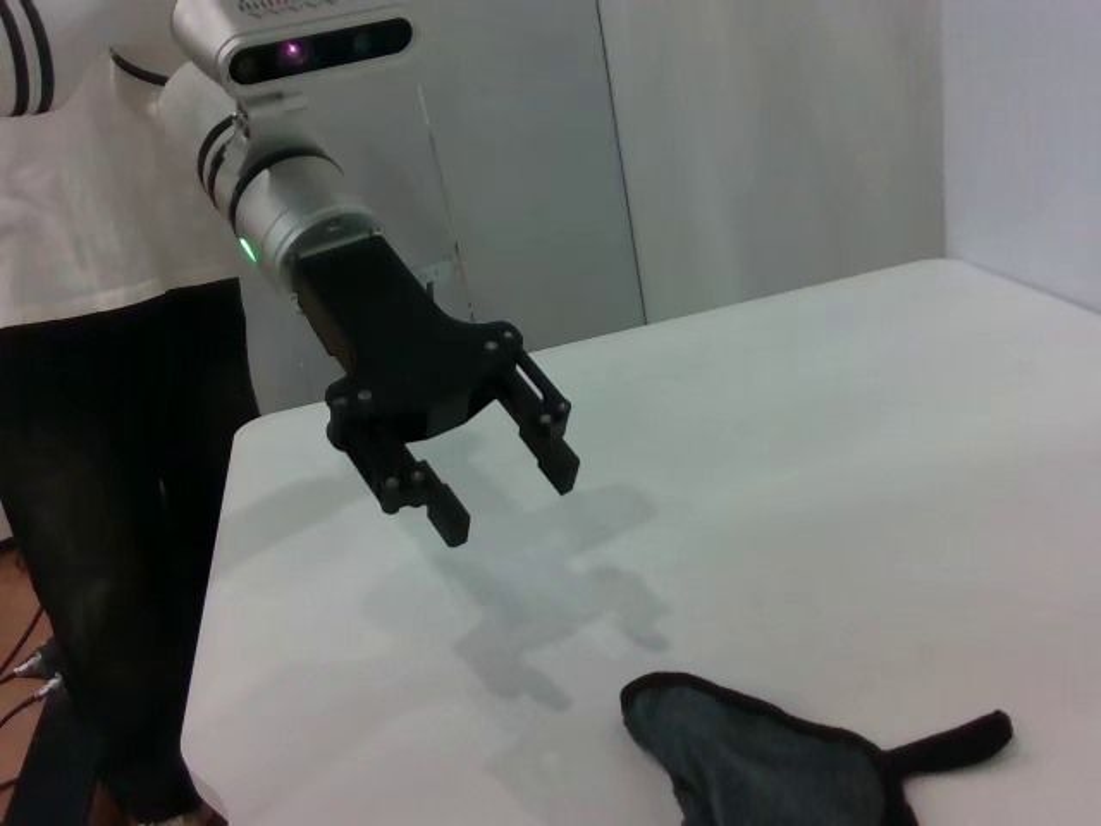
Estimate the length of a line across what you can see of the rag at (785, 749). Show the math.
Physical size ≈ 12.9 cm
Opposite edges: (642, 749), (1003, 749)
Size in pixels = 1003 − 642 = 361 px
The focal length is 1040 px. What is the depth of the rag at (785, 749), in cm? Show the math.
Depth = focal length × physical size / size in pixels = 1040 × 12.9 / 361 = 37.2 cm
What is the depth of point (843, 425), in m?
0.623
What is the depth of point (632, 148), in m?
1.903
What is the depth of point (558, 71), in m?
1.897
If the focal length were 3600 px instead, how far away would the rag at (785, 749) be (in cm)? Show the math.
Depth = focal length × physical size / size in pixels = 3600 × 12.9 / 361 = 128.6 cm
